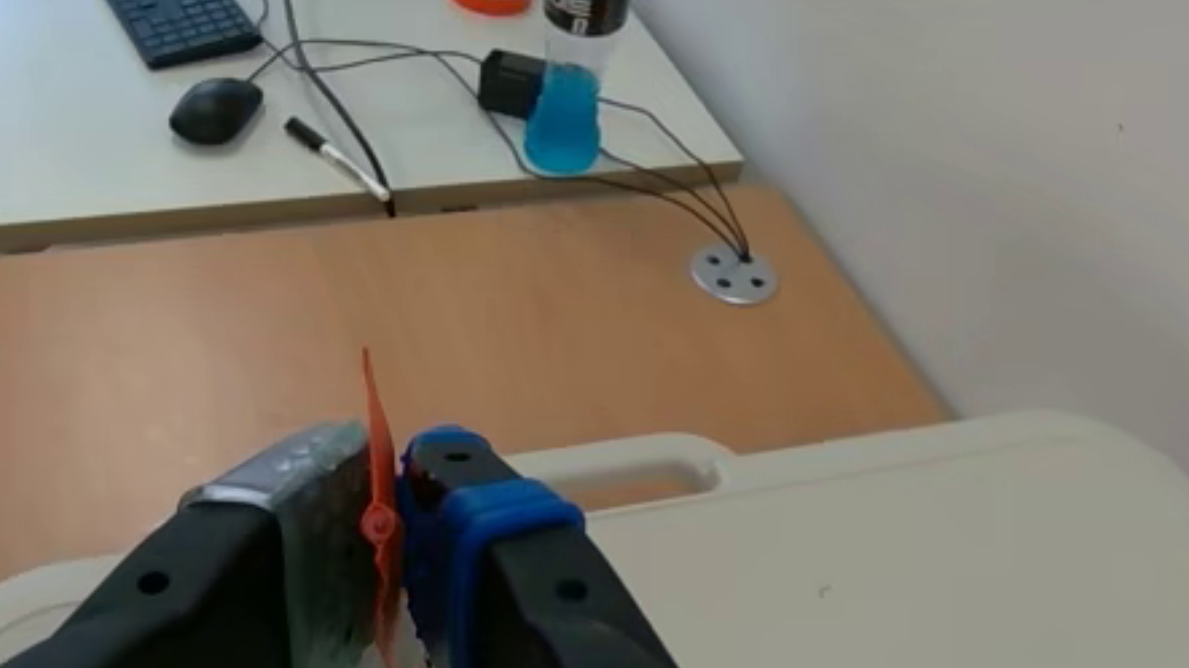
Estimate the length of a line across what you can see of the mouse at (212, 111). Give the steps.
Actual size: about 7.1 cm
Opposite edges: (173, 111), (256, 111)
Size in pixels = 256 - 173 = 83 px
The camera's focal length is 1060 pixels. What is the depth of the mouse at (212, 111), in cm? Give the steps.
Depth = focal length * actual size / size in pixels = 1060 * 7.1 / 83 = 90.7 cm
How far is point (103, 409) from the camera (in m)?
0.71
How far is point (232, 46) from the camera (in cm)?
100.8
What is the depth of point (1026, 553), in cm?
43.9
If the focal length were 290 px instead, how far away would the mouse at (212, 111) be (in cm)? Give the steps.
Depth = focal length * actual size / size in pixels = 290 * 7.1 / 83 = 24.8 cm
